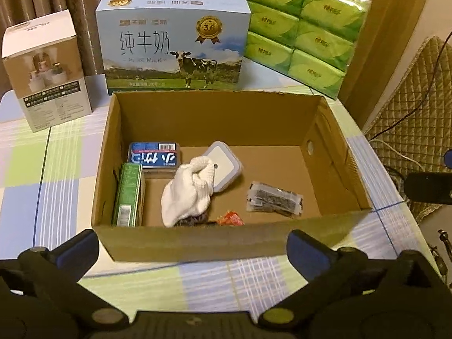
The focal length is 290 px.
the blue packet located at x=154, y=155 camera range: 461 mm
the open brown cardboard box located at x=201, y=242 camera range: 326 mm
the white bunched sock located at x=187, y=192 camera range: 392 mm
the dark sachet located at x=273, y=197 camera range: 437 mm
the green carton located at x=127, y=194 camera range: 391 mm
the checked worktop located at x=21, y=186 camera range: 444 mm
